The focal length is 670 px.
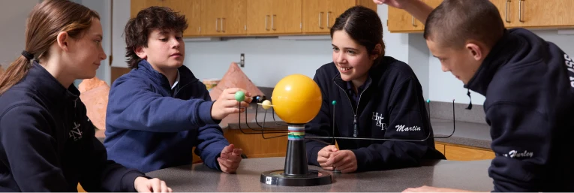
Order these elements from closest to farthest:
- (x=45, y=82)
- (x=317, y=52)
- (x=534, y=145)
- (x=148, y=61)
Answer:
(x=534, y=145), (x=45, y=82), (x=148, y=61), (x=317, y=52)

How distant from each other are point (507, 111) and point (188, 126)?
86 cm

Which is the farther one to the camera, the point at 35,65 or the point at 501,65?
the point at 35,65

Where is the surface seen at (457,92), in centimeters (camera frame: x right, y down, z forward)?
(102, -2, 400)

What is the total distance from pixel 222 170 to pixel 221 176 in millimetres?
80

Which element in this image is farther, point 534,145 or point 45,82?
point 45,82

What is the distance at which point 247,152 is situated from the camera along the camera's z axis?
379 centimetres

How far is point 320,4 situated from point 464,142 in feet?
4.50

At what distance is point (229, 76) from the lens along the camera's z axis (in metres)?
4.78

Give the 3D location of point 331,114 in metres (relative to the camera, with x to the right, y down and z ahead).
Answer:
(0.14, 0.06, 2.17)

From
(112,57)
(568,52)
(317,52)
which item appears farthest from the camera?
(112,57)

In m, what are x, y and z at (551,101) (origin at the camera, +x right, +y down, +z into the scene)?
(0.50, 0.01, 1.25)

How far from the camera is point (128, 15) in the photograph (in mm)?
6074

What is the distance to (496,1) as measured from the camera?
128 inches

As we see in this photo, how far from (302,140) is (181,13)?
3677 millimetres

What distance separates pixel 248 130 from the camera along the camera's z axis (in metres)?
3.70

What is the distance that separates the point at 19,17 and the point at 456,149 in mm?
3544

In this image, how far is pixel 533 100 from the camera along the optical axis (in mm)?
1245

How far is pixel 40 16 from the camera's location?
1653mm

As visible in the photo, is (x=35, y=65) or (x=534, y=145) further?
(x=35, y=65)

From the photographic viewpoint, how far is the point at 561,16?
305cm

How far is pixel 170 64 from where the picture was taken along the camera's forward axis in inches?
84.7

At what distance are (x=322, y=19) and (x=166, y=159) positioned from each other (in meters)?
2.28
